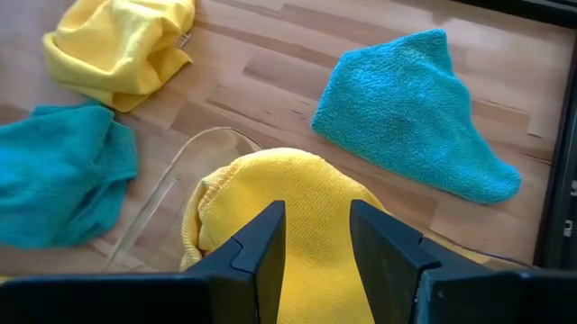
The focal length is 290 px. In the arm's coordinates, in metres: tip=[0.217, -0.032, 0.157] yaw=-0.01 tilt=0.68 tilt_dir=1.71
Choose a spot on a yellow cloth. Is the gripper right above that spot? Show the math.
Yellow cloth: at (297, 206)
Going straight down, the gripper lands at: (325, 229)
Gap right in the image ~ -0.016 m
Gap up in the image ~ 0.013 m
Image right, in the arm's axes = (cos(yaw), sin(yaw)) = (cos(-0.01), sin(-0.01)) = (1.000, -0.010)
Image up, in the arm's axes = (-sin(yaw), cos(yaw)) = (0.010, 1.000)
Move = gap right * image right + gap up * image up = -0.016 * (1.000, -0.010) + 0.013 * (0.010, 1.000) = (-0.016, 0.013) m
New position = tip + move = (0.217, -0.032) + (-0.016, 0.013) = (0.201, -0.019) m
Distance to move = sqrt((-0.016)**2 + 0.013**2) = 0.021 m
Lined up (within 0.02 m)? 0.021 >= 0.02, so no
